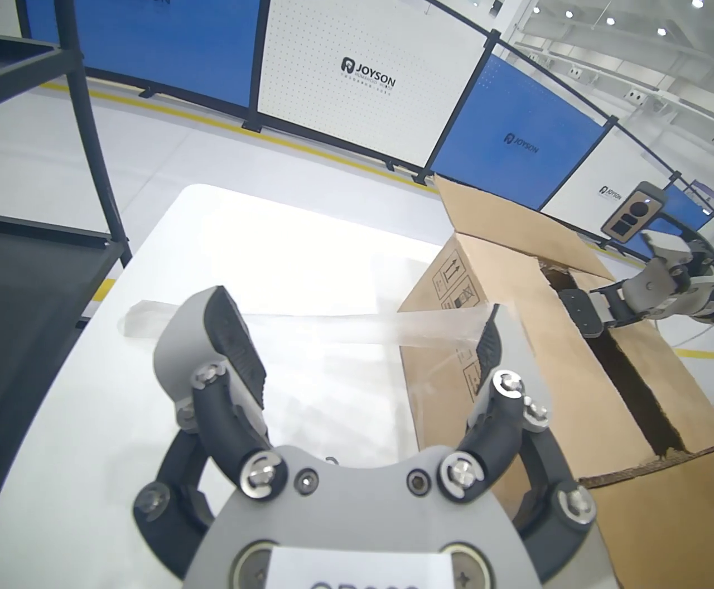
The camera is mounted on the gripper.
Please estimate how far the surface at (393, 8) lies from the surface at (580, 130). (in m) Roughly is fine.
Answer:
approx. 1.96 meters
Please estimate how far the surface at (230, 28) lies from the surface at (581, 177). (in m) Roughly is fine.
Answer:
approx. 3.36 meters
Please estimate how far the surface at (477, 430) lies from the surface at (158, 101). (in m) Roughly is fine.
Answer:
approx. 2.74 meters
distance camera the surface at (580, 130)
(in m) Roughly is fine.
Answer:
approx. 2.30 meters
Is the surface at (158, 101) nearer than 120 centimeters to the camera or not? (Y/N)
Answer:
N
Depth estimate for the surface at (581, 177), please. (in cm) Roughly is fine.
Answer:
approx. 267 centimeters
